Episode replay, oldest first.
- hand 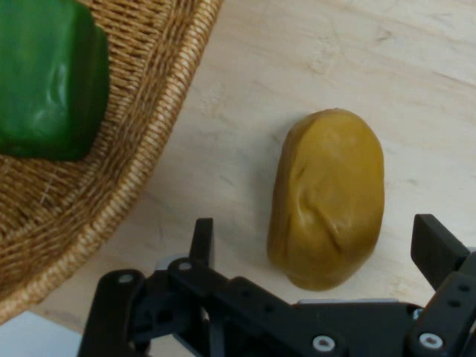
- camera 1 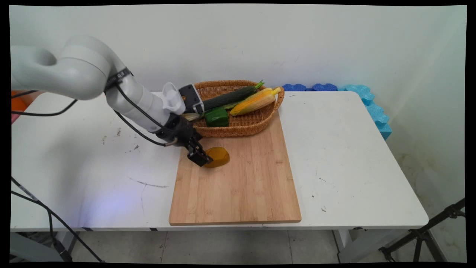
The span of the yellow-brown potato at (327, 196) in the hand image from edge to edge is 58 mm.
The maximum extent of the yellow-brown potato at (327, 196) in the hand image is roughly 98 mm.
